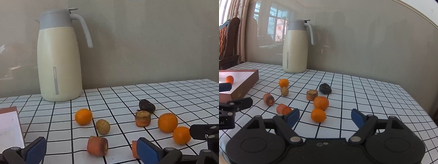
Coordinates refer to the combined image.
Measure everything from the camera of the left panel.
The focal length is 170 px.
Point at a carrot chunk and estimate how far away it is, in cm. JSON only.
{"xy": [98, 146], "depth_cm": 24.0}
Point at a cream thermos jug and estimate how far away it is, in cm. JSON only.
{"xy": [59, 57], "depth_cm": 46.0}
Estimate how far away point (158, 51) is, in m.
0.63
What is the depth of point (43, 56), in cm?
46.3
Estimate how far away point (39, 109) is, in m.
0.46
